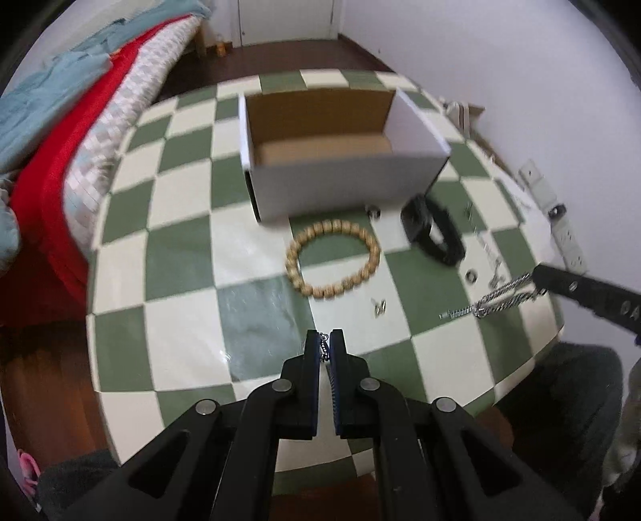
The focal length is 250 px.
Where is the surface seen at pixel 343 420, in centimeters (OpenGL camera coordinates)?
(0.6, -4.7, -6.7)

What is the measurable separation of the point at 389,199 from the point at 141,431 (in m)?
0.320

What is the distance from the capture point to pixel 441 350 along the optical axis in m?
0.187

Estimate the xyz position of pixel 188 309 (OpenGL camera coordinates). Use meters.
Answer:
(-0.111, -0.031, -0.180)

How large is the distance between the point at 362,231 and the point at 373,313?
7.1cm

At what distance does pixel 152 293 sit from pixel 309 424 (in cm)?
18.8

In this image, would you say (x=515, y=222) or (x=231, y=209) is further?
(x=515, y=222)

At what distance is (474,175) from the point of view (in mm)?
273

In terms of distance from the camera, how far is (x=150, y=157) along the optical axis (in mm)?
238

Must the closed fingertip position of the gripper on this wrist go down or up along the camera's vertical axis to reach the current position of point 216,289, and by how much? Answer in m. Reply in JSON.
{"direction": "up", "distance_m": 0.020}

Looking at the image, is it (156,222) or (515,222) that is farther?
(515,222)

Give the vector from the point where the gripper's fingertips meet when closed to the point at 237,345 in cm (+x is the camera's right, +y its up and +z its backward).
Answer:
(-6.5, -2.1, -4.4)

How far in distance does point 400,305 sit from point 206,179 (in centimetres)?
23.0

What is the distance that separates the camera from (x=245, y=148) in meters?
0.156

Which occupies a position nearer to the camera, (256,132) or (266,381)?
(266,381)

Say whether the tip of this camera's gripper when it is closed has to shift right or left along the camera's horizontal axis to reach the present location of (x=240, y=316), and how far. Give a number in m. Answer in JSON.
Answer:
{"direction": "left", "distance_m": 0.064}

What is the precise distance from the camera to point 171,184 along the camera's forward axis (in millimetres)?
224

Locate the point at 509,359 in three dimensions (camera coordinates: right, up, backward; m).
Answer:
(0.191, -0.090, -0.186)

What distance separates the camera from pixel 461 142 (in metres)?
0.300

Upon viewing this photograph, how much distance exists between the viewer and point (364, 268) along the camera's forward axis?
0.658ft

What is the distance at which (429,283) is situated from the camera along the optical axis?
208 mm

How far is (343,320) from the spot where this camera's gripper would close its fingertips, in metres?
0.061

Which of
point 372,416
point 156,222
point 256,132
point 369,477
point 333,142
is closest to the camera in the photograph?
point 372,416

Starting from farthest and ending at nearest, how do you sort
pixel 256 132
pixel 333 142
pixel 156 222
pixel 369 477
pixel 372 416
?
pixel 333 142, pixel 256 132, pixel 156 222, pixel 369 477, pixel 372 416

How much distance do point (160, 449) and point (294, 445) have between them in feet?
0.453

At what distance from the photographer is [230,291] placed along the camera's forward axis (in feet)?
0.622

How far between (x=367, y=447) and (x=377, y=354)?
7.7 centimetres
